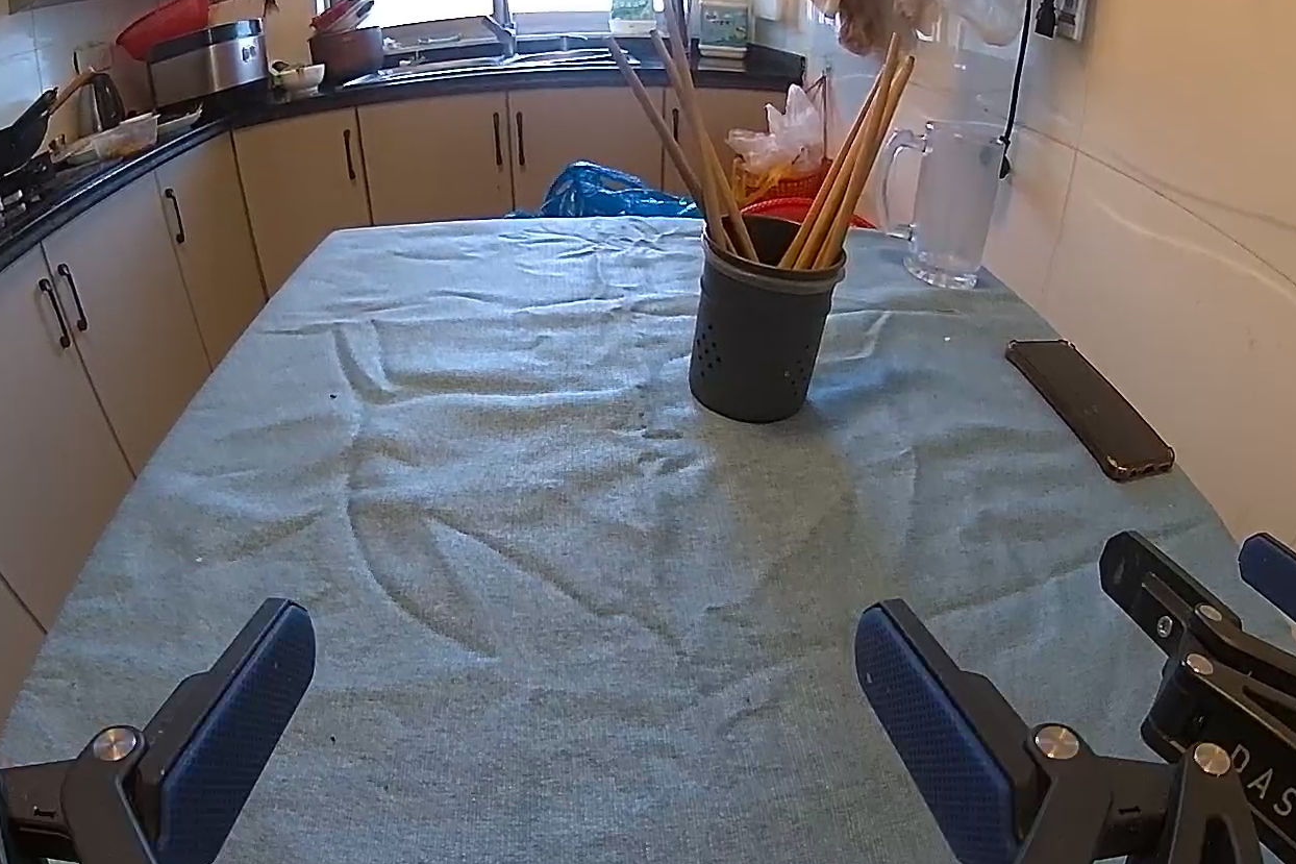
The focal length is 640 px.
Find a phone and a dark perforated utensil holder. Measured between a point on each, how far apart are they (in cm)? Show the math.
Phone: at (1110, 426), depth ≈ 34.2 cm
Dark perforated utensil holder: at (762, 319), depth ≈ 32.4 cm
Offset across the image ≈ 28.5 cm
Depth offset = 34.2 - 32.4 = 1.8 cm
Distance = sqrt(offset across the image^2 + depth offset^2) = sqrt(28.5^2 + 1.8^2) = 28.6 cm
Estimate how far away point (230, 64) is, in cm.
123.8
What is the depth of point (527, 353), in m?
0.425
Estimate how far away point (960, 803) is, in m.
0.066
